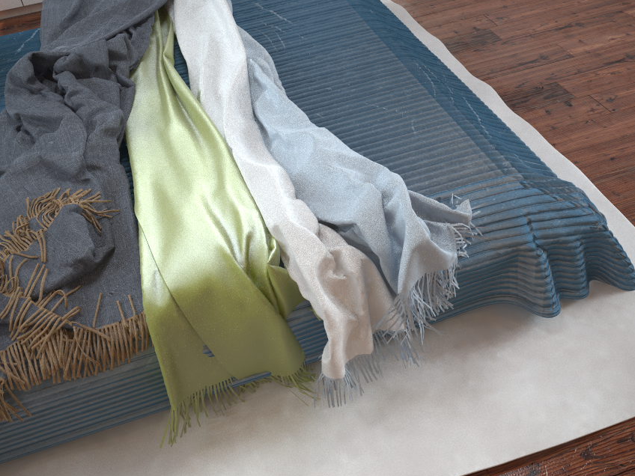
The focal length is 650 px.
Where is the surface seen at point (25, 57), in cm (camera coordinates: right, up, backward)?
(-88, 54, -190)

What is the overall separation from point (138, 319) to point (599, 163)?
1473 mm

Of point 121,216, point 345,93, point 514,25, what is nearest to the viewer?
point 121,216

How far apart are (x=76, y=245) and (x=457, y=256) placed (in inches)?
33.3

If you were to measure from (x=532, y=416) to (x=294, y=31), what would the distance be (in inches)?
60.7

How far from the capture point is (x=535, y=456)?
4.65 ft

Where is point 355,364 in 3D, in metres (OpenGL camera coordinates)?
(0.08, -0.27, -1.45)

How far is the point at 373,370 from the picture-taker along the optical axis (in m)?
1.58

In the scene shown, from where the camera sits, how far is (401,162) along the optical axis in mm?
1685

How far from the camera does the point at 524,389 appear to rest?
1492 mm

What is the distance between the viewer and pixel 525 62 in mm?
2556

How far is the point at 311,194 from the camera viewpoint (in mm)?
1566

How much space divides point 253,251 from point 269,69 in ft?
2.68

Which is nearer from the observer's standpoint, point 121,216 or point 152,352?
point 152,352

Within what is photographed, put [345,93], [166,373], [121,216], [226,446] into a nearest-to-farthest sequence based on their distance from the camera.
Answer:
[166,373] < [226,446] < [121,216] < [345,93]

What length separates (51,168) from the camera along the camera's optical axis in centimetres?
166

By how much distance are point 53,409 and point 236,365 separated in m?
0.38

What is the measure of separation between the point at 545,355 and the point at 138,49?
5.11 ft

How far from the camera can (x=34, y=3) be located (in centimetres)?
354

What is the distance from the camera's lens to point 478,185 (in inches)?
62.5

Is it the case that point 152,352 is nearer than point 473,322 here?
Yes

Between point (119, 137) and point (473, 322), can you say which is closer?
point (473, 322)

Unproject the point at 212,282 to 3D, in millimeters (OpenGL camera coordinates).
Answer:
(-219, -90, -1393)
